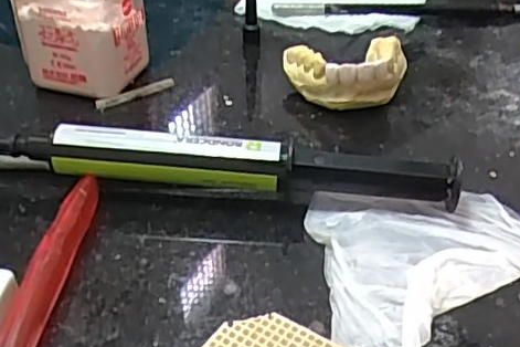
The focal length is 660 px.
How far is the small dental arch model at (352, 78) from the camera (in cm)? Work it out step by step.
Edges: (285, 74), (407, 61)
Actual size ≈ 5.5 cm
Size in pixels = √((407 − 285)² + (74 − 61)²) = 123 px
Depth = focal length × actual size / size in pixels = 660 × 5.5 / 123 = 29.5 cm
